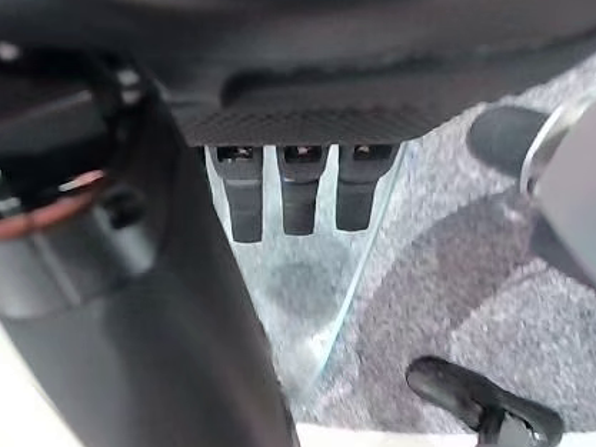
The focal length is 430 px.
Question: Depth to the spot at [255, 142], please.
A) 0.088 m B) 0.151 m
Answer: A

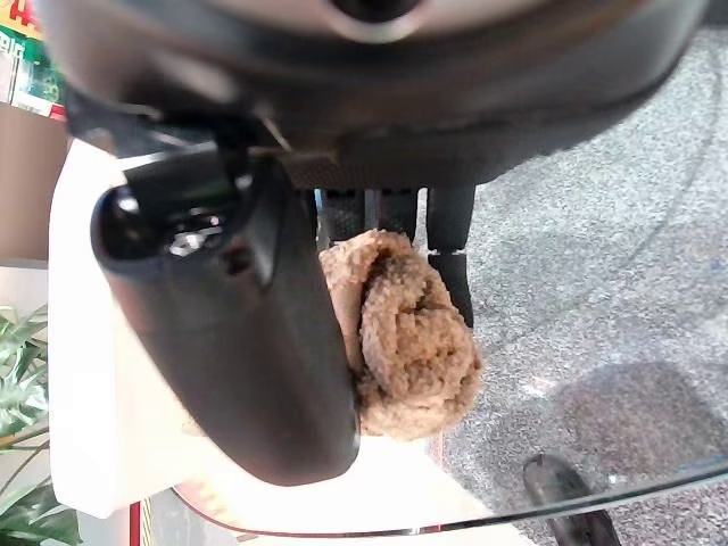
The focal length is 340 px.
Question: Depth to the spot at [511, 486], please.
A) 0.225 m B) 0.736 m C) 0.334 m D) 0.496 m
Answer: D

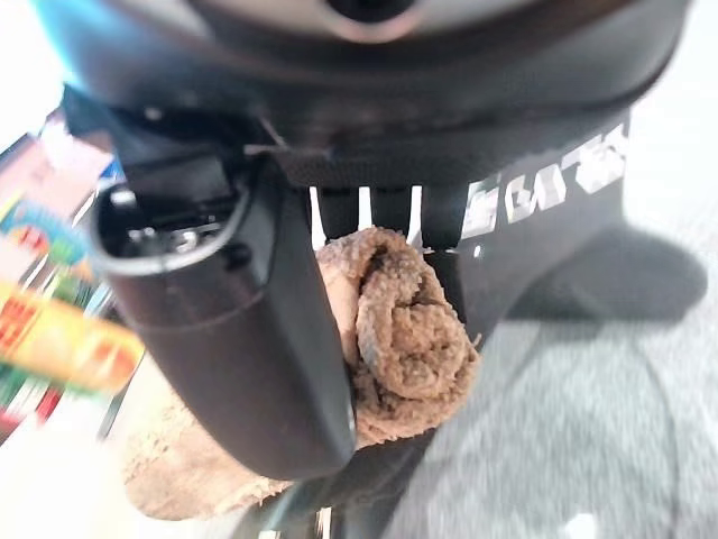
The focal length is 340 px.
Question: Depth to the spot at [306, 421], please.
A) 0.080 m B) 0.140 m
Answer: A

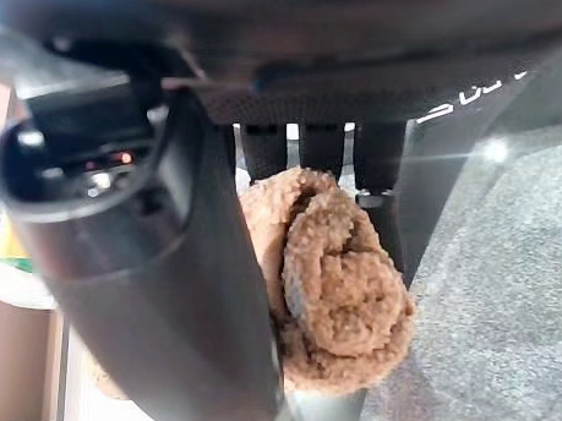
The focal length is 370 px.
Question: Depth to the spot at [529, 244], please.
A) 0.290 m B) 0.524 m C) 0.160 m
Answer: B

